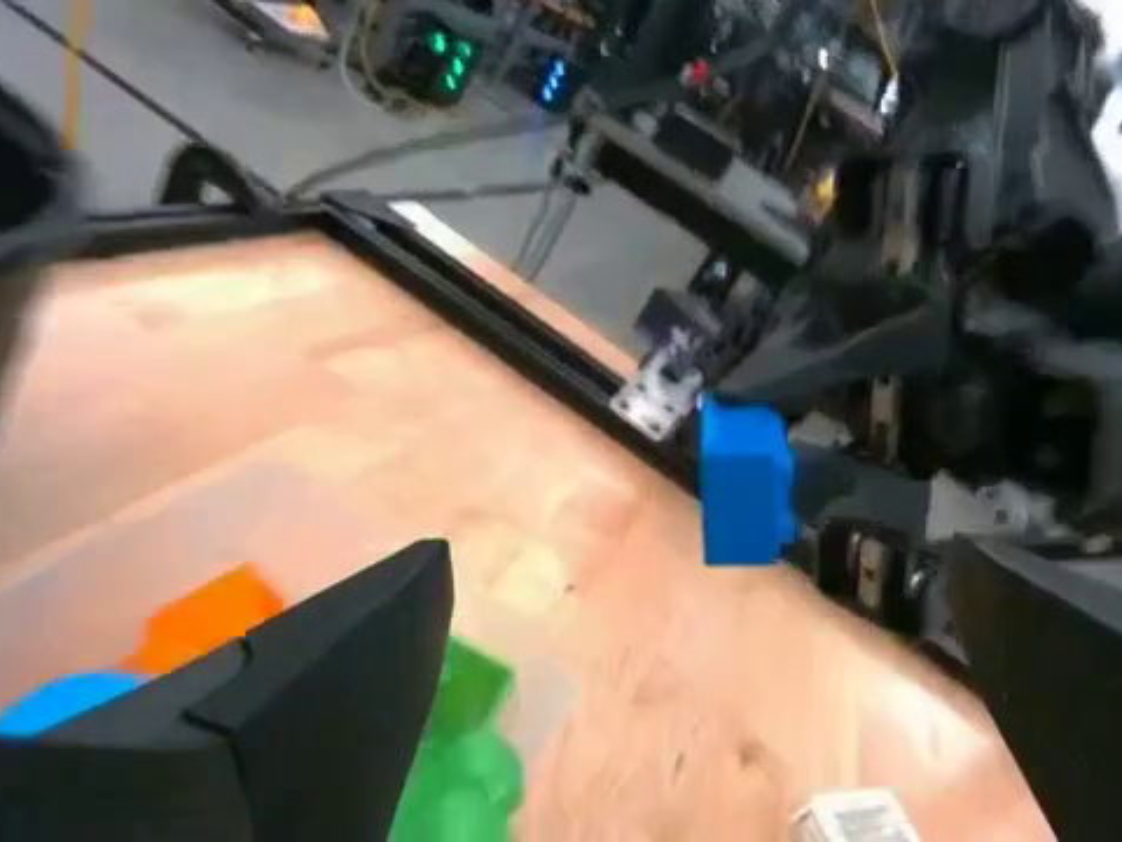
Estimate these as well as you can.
the blue block at pixel (746, 466) span across - 24 mm.
